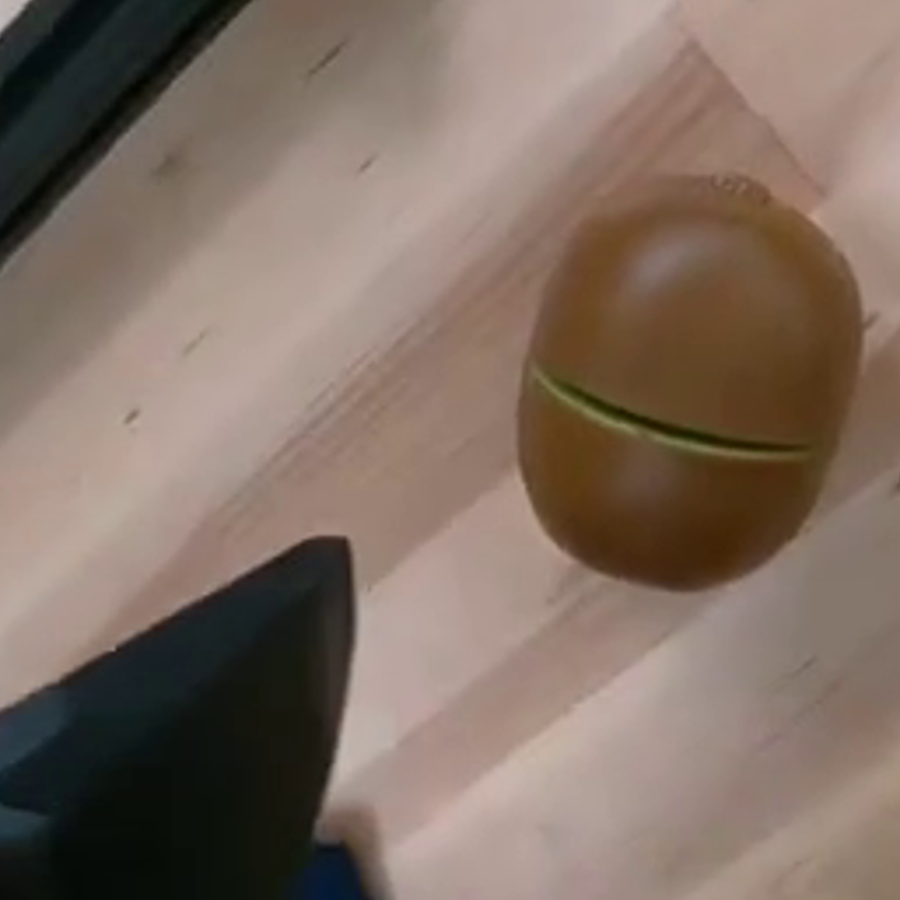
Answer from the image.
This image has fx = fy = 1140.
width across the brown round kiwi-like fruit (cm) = 4.9
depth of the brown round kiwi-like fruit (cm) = 16.4
